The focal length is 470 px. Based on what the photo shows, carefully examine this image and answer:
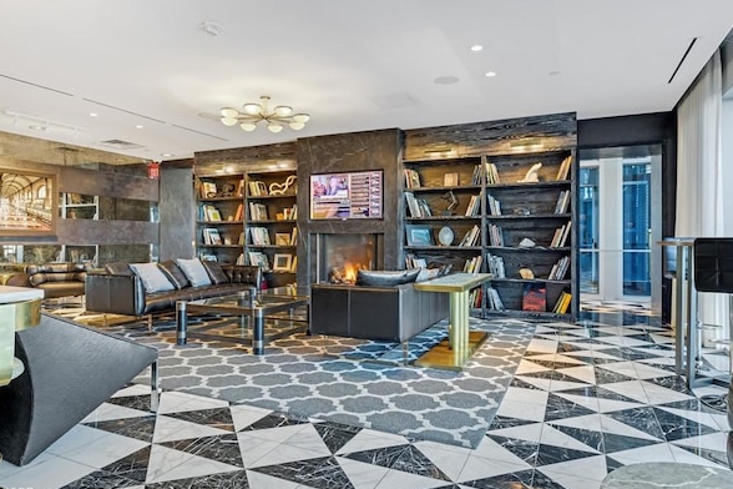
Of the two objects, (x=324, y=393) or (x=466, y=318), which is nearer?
(x=324, y=393)

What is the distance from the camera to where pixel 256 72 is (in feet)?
14.2

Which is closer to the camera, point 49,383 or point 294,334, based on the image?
point 49,383

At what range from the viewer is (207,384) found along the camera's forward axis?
3417 millimetres

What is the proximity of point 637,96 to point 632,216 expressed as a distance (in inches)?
148

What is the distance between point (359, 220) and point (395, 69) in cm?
292

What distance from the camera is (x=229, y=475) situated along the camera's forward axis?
2.11m

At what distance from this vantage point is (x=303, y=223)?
7.27m

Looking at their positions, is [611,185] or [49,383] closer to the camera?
[49,383]

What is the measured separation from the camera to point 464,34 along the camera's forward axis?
353 centimetres

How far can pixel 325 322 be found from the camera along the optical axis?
407 cm

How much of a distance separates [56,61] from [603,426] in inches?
199

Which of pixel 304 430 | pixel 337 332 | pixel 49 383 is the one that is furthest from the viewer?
pixel 337 332

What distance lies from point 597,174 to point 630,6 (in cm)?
598

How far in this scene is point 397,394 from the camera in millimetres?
3199

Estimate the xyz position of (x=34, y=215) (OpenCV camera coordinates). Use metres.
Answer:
(-5.23, -0.46, 7.28)

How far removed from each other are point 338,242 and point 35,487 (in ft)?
17.8

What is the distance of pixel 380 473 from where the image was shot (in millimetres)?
2138

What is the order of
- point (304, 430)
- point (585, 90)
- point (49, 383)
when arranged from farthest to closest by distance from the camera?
point (585, 90) > point (304, 430) > point (49, 383)

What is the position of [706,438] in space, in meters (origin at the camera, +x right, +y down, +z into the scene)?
(1.80, 1.03, 2.48)

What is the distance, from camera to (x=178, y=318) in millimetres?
4617

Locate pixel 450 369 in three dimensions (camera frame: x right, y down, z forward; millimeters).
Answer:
(677, 1009, 3760)

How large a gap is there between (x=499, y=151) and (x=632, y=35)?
8.79 ft
